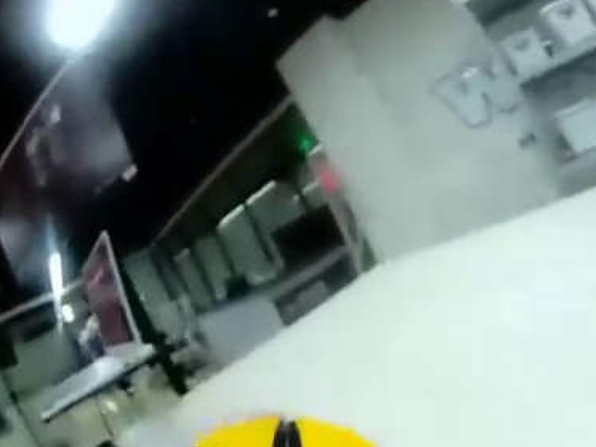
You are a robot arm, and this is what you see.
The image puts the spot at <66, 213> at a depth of 663 millimeters.
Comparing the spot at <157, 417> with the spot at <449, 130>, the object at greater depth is the spot at <449, 130>.
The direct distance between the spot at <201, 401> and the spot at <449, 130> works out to 2696 millimeters.
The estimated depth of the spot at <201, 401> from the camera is 599 millimeters.
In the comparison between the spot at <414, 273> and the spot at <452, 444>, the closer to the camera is the spot at <452, 444>.
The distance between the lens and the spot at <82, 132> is 613 millimeters.
